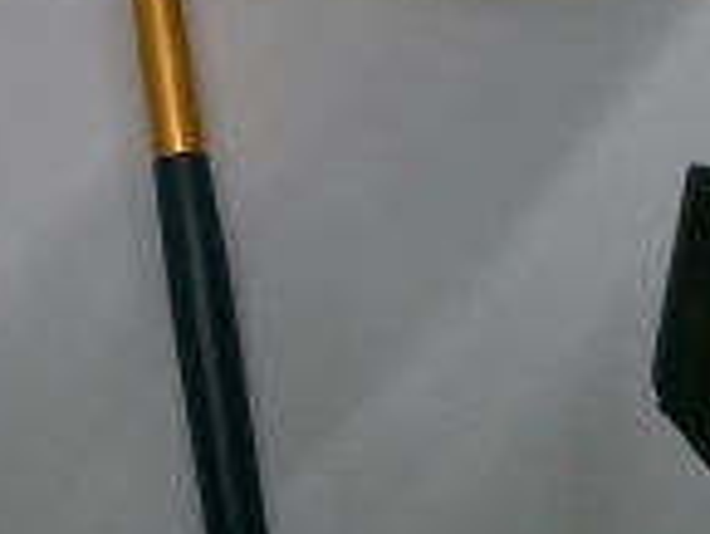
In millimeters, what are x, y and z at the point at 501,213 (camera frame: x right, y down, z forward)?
(18, -7, 148)

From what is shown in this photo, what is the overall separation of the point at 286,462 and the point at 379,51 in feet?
0.189

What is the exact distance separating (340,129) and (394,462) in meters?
0.044

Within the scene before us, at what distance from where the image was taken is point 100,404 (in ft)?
0.445

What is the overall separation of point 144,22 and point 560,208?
2.39 inches

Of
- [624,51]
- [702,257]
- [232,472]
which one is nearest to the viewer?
[702,257]

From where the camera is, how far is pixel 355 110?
0.490 ft

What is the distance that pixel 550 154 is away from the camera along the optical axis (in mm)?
151

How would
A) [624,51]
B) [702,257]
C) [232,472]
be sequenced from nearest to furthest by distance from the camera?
[702,257], [232,472], [624,51]

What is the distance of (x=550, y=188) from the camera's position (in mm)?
150

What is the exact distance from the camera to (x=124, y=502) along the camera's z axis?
0.133 m

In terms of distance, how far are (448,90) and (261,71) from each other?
26mm

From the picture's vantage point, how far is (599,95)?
15.4 cm

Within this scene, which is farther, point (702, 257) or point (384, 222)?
point (384, 222)

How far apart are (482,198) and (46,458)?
66 millimetres

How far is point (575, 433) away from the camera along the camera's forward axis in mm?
142

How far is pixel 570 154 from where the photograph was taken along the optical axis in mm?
151

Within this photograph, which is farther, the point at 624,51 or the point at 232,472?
the point at 624,51

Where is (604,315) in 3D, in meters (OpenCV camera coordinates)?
(0.030, 0.006, 0.146)

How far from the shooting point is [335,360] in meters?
0.141

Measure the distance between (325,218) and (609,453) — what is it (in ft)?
0.146

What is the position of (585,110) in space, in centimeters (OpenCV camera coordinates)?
(3.0, -2.2, 15.3)
